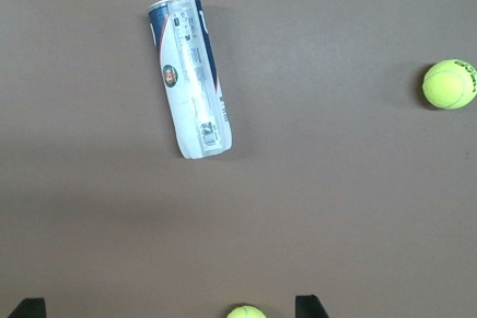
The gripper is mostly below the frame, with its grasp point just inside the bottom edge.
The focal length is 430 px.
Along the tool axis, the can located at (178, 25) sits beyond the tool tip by 39.8 centimeters.
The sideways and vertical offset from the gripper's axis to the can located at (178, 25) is 1.2 centimeters to the left and 17.1 centimeters up.
